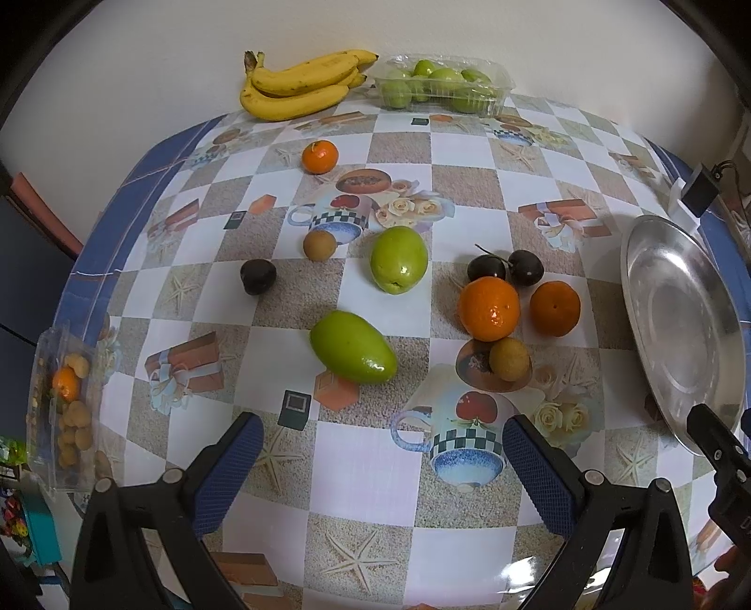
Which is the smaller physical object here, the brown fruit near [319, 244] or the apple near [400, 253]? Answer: The brown fruit
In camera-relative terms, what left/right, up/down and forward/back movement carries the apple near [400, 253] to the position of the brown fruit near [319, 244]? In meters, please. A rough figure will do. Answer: Left: 0.06 meters, up: 0.01 meters and forward: 0.03 meters
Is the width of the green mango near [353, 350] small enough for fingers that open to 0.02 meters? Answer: No
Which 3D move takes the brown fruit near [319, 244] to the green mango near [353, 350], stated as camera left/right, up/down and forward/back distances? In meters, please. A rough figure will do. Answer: Right: 0.03 meters, down: 0.07 meters and back: 0.05 meters
